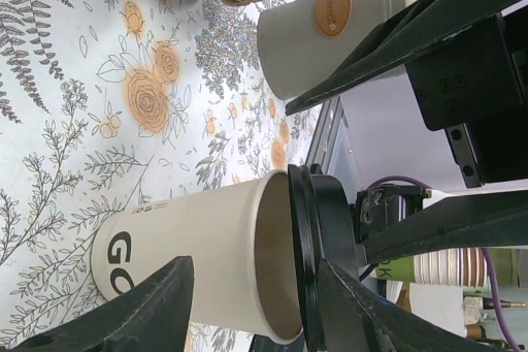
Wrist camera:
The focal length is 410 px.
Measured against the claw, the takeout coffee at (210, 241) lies left.
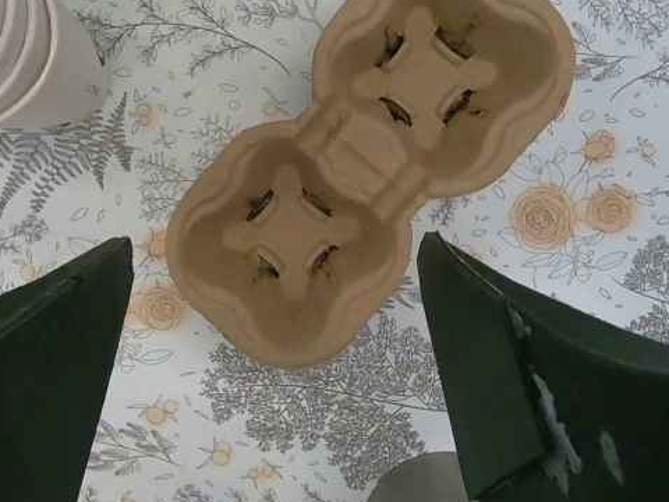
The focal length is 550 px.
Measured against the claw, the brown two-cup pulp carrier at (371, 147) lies right.
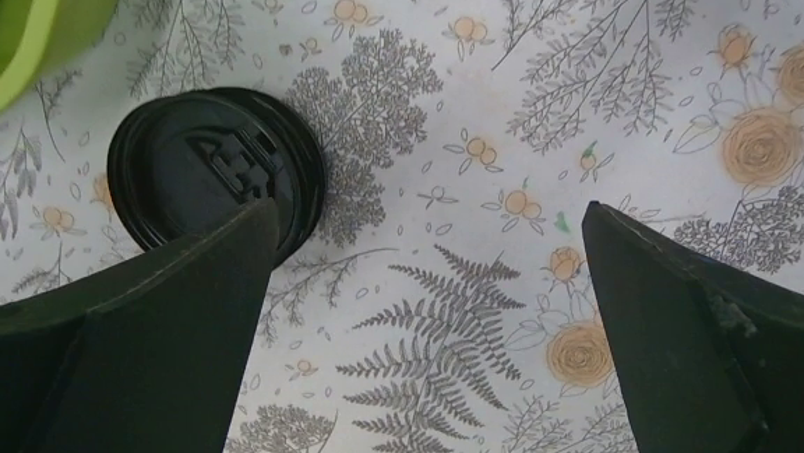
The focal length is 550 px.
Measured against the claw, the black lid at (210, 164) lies left.
